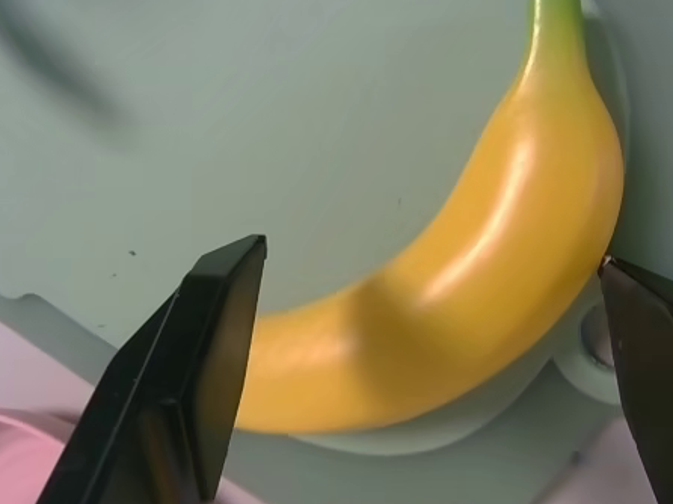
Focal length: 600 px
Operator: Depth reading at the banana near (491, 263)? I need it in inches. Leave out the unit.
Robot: 5.3
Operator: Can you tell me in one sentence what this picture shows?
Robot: A close-up from a gripper's camera shows a shiny yellow banana with a green stem on a pale grey-green surface, with dark gripper fingers on either side and something pink in the lower left corner.
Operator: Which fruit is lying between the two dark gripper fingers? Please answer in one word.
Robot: Banana
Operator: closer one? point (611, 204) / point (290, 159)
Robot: point (611, 204)
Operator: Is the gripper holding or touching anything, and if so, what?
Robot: It seems to be touching a banana
